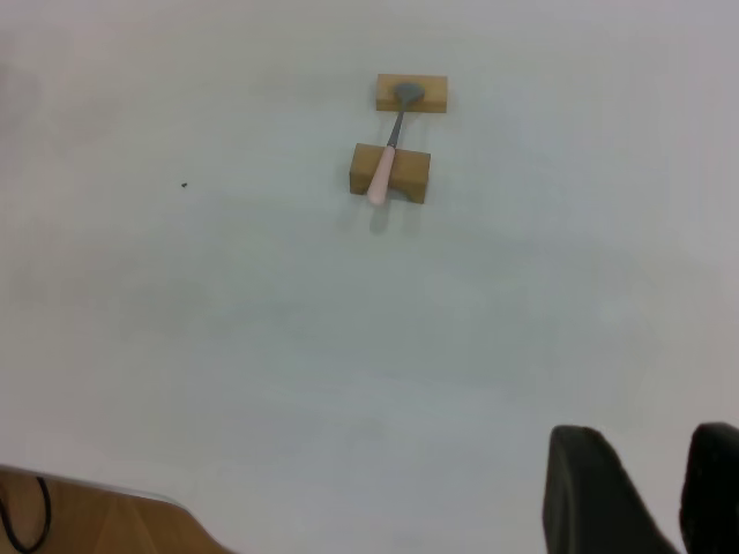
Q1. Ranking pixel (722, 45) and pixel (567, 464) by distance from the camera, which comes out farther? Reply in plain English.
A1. My answer is pixel (722, 45).

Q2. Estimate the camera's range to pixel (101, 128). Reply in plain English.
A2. Around 58.3 cm.

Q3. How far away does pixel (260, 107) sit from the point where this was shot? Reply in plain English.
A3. Roughly 59.7 cm from the viewpoint.

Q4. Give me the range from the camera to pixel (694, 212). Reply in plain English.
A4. Its depth is about 54.9 cm.

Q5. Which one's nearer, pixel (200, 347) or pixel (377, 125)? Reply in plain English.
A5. Pixel (200, 347) is closer to the camera.

